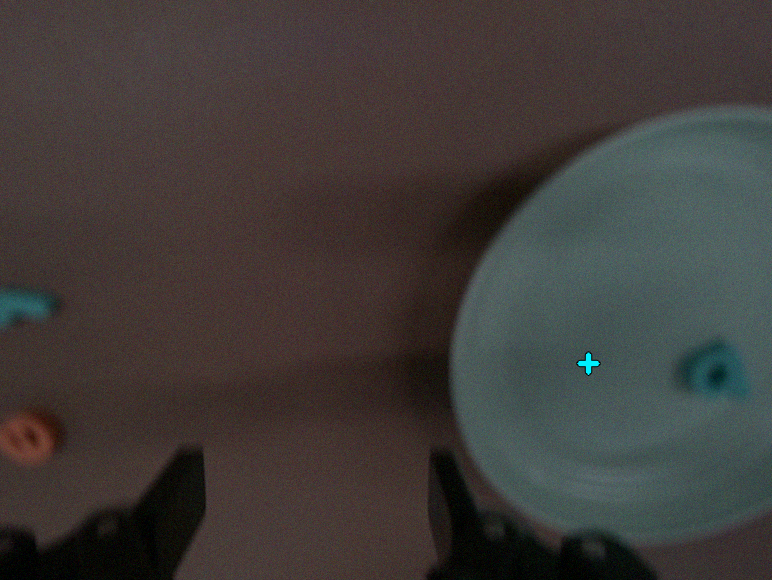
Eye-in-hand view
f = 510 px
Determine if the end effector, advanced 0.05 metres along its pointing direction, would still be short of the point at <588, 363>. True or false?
true
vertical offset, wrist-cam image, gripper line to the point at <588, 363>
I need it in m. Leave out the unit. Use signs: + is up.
0.015
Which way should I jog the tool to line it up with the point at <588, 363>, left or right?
right
